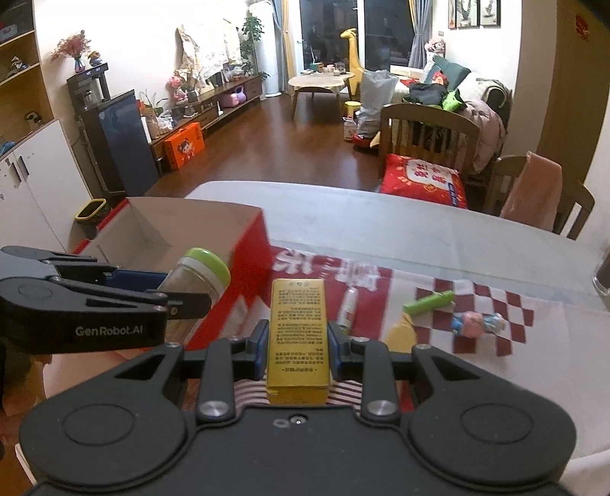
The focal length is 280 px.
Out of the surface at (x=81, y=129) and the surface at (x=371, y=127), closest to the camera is the surface at (x=81, y=129).
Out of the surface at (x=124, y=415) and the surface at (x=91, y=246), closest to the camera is the surface at (x=124, y=415).
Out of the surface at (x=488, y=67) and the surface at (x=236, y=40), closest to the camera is the surface at (x=488, y=67).
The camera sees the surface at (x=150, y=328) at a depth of 0.1 m.
